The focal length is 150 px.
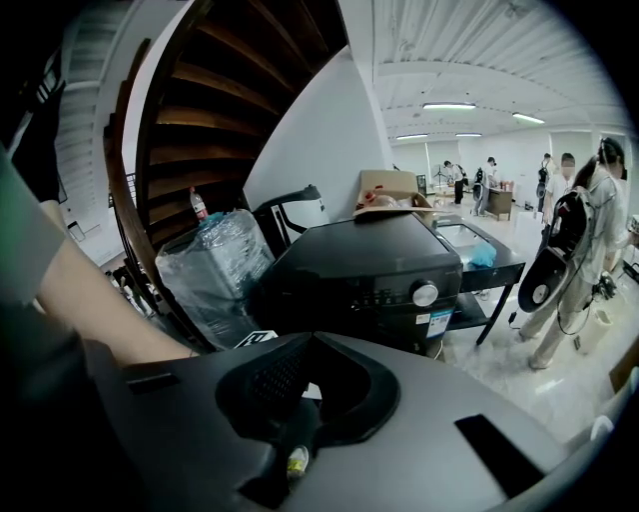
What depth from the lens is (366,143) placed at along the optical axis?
4.029 ft

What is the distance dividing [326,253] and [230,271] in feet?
1.579

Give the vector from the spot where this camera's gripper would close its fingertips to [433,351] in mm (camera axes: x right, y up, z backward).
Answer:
(419, -279, -290)

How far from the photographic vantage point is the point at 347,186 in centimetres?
147.5

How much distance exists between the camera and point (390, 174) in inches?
49.65

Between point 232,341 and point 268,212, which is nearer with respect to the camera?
point 232,341

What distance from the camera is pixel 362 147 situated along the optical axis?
1.255 metres

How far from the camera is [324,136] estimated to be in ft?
4.135

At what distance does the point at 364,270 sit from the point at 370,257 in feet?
0.212

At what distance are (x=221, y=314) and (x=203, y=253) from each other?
0.344m

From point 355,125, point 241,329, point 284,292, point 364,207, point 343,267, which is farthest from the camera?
point 355,125

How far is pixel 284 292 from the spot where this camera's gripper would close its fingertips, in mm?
363

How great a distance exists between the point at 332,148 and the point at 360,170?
35.8 cm

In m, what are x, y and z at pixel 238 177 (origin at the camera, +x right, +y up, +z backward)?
(-0.889, 0.904, -1.485)

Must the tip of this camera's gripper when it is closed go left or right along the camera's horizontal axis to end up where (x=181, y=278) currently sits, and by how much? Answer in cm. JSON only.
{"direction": "left", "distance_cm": 70.0}

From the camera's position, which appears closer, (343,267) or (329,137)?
(343,267)

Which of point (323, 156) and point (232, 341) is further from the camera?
point (323, 156)

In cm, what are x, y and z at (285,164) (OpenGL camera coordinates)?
(-34.1, 100.8, -147.4)

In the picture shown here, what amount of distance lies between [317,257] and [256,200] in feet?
5.397

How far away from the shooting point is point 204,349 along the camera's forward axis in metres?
1.207

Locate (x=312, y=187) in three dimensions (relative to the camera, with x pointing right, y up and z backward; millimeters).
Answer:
(-39, 627, -1286)

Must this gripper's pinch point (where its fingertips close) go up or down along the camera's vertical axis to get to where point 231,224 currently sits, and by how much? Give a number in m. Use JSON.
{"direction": "up", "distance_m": 0.219}

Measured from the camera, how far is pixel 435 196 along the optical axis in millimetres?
4263

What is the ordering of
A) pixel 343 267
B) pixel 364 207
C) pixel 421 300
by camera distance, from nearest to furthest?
pixel 421 300 < pixel 343 267 < pixel 364 207

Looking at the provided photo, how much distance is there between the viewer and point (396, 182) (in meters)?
1.230

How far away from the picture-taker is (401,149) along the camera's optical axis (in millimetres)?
4269

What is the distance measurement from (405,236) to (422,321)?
26.6 centimetres
